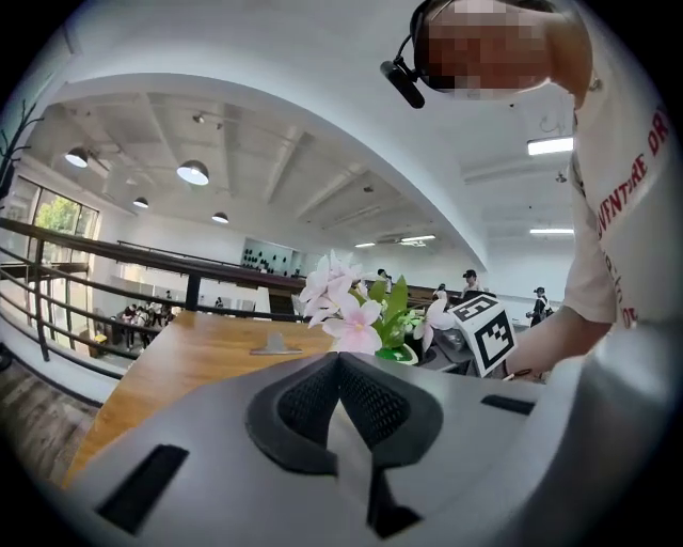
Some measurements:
Q1. Tell me whether the surface at (x=419, y=255) is closer to the camera than the surface at (x=328, y=157). Return JSON.
A1. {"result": false}

Q2. For this image, determine the depth of the surface at (x=284, y=352). (in centimetres) Return JSON.
A2. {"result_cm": 49}

Q3. Determine whether the surface at (x=464, y=222) is located at a distance greater than 110 centimeters from the camera. Return JSON.
A3. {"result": true}

Q4. Measure the surface at (x=419, y=255) to the surface at (x=328, y=157), straight line. (in centimetres) Return JSON.
A4. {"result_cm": 430}

Q5. The surface at (x=247, y=201) is how far from the camera (centimetres)? Return JSON.
A5. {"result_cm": 517}

Q6. Is the surface at (x=333, y=235) more distant from the camera than 1200 centimeters? Return JSON.
A6. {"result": false}

Q7. What distance is the surface at (x=467, y=181) from the camera at (centimetres)? Return JSON.
A7. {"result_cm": 240}

